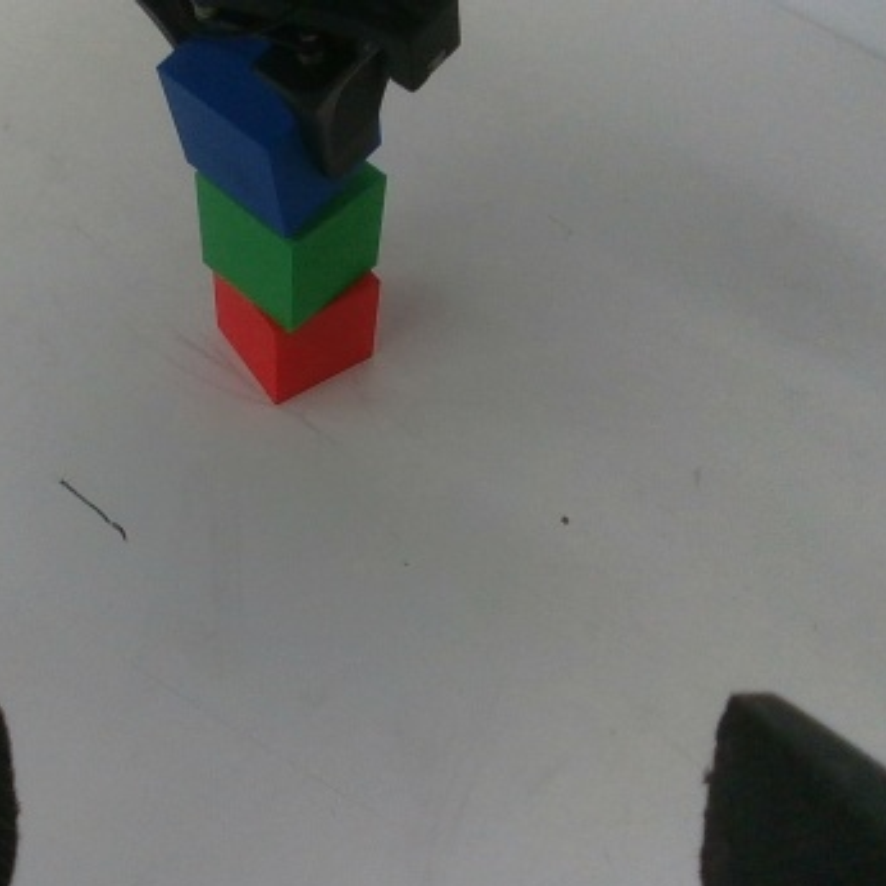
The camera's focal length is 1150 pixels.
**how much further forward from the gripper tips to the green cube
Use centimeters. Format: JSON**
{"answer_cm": 30.9}

